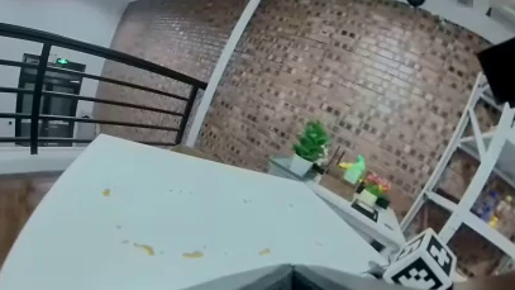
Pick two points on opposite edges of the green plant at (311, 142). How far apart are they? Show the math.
Actual span ≈ 17.2 cm
Opposite edges: (303, 157), (322, 126)
Span in the image = √((322 - 303)² + (157 - 126)²) = 36 px
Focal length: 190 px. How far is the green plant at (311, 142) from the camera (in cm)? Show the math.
Depth = focal length · actual span / span in the image = 190 · 17.2 / 36 = 90.8 cm
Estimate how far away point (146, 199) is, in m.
0.32
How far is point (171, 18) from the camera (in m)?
2.37
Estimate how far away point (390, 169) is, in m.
1.30
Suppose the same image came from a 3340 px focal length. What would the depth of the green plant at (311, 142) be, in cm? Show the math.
Depth = focal length · actual span / span in the image = 3340 · 17.2 / 36 = 1595.8 cm
